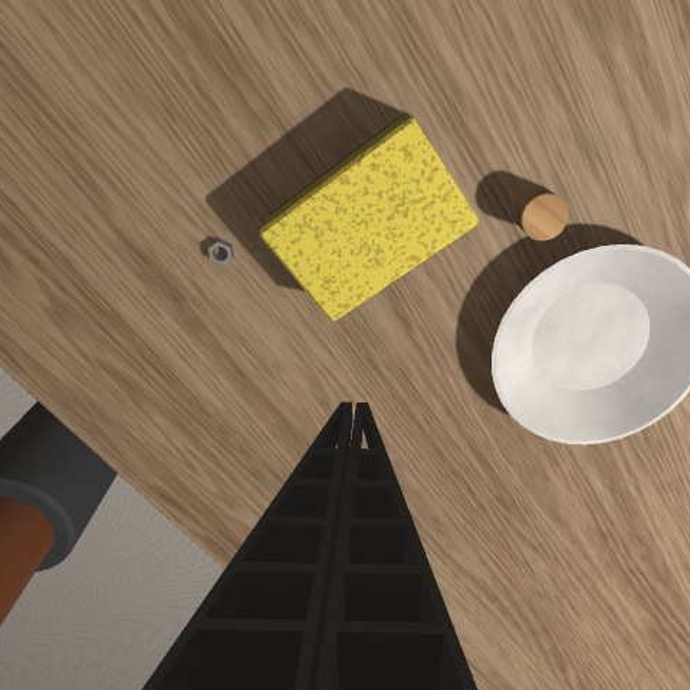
The nut, left or right of the fingertips, and how much?
A. 9.8 centimetres to the left B. 9.8 centimetres to the right
-> A.
Nearest to the fingers out of the cylinder and the sponge?
A. the cylinder B. the sponge
-> B.
Left or right: where is the plate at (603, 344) relative to the jaws?
A. right B. left
-> A.
Which vertical adjustment, up or down in the camera picture, aims the jaws straight at the point at (296, 109)?
A. down B. up
-> B.
Give the sideways, vertical and forward/back distances from the fingertips to the point at (173, 465).
A. 15.2 centimetres to the right; 18.6 centimetres up; 19.5 centimetres forward B. 15.2 centimetres to the left; 18.6 centimetres up; 19.5 centimetres forward C. 15.2 centimetres to the right; 18.6 centimetres down; 19.5 centimetres forward D. 15.2 centimetres to the left; 18.6 centimetres down; 19.5 centimetres forward
-> D.
Tell me how the hand must move, in its own frame, to be at the point at (569, 433).
A. 12.9 centimetres to the right; 15.4 centimetres down; 19.2 centimetres forward B. 12.9 centimetres to the right; 15.4 centimetres up; 19.2 centimetres forward C. 12.9 centimetres to the left; 15.4 centimetres down; 19.2 centimetres forward D. 12.9 centimetres to the left; 15.4 centimetres up; 19.2 centimetres forward
-> A.
